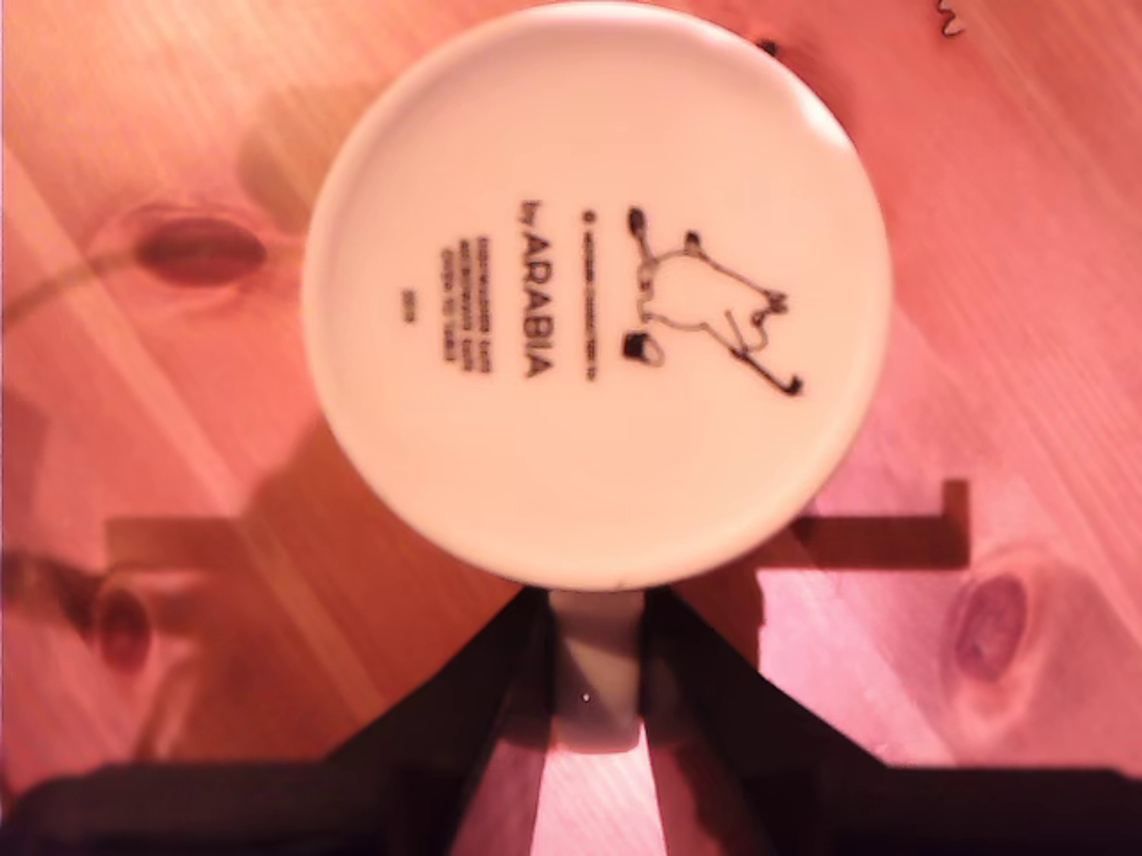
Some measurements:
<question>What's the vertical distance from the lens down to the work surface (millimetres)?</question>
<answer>The camera is at 175 millimeters.</answer>
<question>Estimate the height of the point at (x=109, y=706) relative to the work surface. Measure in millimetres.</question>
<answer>It's 0 millimeters up.</answer>
